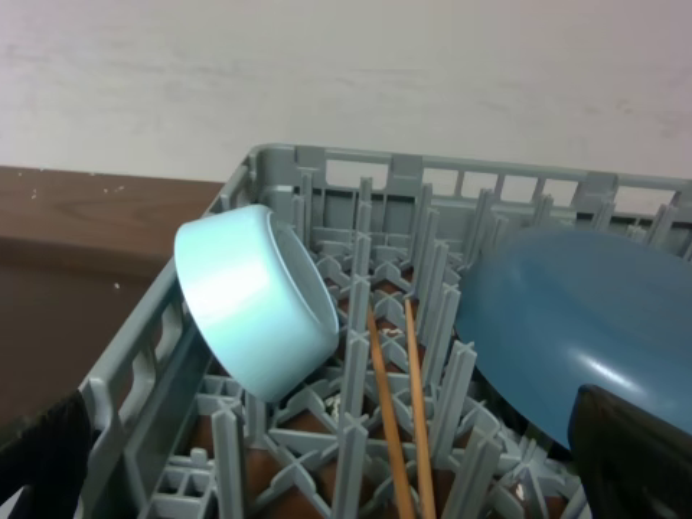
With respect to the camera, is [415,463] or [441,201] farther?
[441,201]

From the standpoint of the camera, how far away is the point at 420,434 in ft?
0.896

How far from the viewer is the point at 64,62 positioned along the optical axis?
548 mm

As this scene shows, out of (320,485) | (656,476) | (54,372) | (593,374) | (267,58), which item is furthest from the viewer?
(267,58)

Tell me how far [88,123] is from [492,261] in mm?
537

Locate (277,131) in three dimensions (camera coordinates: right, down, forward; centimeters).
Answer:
(-8.6, -16.0, 58.5)

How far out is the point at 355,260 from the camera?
363mm

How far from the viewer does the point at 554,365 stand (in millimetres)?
228

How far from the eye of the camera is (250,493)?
24.5cm

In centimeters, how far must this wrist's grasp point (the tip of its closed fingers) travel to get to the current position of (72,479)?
4.7

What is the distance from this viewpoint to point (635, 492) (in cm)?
7.3

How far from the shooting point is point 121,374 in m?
0.201

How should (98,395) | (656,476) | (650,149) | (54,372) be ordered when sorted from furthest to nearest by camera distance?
(650,149) → (54,372) → (98,395) → (656,476)

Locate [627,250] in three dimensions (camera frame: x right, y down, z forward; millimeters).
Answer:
(186, -6, 314)

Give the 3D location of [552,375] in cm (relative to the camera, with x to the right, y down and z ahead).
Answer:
(9.9, 5.6, 22.7)

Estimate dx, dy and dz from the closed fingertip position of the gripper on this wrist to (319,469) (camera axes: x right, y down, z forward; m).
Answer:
(-0.012, 0.083, 0.165)

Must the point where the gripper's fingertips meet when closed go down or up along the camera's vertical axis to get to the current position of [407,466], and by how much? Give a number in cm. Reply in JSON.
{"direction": "down", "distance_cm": 7.9}

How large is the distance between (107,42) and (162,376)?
18.56 inches

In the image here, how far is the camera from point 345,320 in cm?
36.3

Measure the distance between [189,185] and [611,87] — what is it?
527 mm

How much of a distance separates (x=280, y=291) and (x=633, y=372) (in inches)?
6.67

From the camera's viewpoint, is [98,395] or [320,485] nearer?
[98,395]

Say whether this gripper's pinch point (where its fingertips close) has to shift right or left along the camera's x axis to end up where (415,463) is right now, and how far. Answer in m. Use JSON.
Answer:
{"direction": "right", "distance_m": 0.042}

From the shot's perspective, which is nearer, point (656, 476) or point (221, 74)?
point (656, 476)

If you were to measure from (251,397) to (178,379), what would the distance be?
0.143 feet

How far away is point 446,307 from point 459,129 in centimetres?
36.0

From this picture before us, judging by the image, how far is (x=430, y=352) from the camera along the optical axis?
11.95 inches
